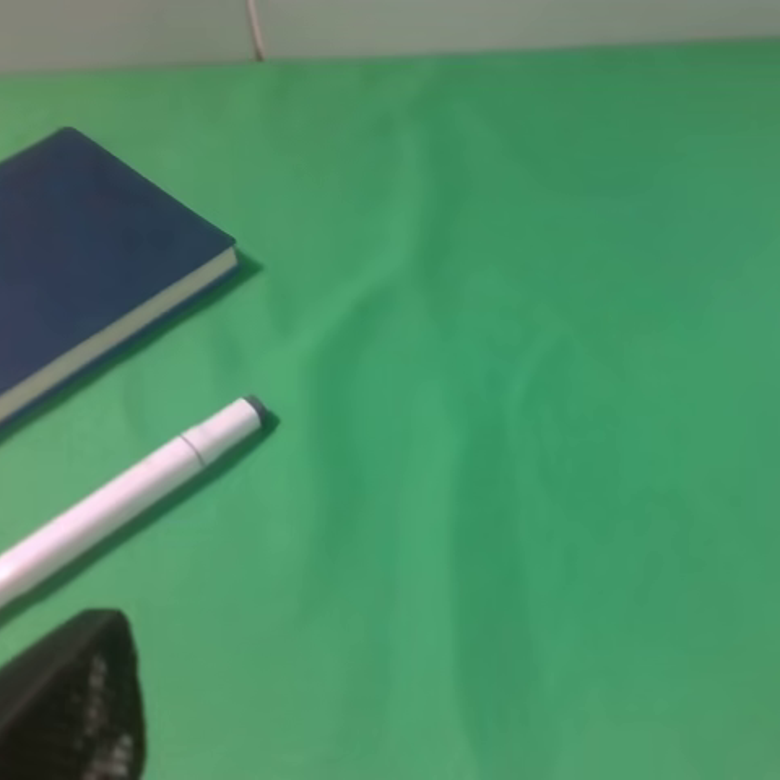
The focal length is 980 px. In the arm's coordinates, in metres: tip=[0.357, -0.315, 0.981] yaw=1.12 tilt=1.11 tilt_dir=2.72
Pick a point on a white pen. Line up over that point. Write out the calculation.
White pen: at (98, 515)
Where the gripper would land: below the image
Error right in the image ~ -0.174 m
Error up in the image ~ 0.175 m
Image right, in the arm's axes = (cos(yaw), sin(yaw)) = (cos(1.12), sin(1.12)) = (0.436, 0.900)
Image up, in the arm's axes = (-sin(yaw), cos(yaw)) = (-0.900, 0.436)
Move = error right * image right + error up * image up = -0.174 * (0.436, 0.900) + 0.175 * (-0.900, 0.436) = (-0.233, -0.080) m
New position = tip + move = (0.357, -0.315) + (-0.233, -0.080) = (0.124, -0.395) m
Distance to move = sqrt((-0.233)**2 + (-0.080)**2) = 0.246 m
Lined up to begin with (within 0.02 m)? 0.246 >= 0.02, so no
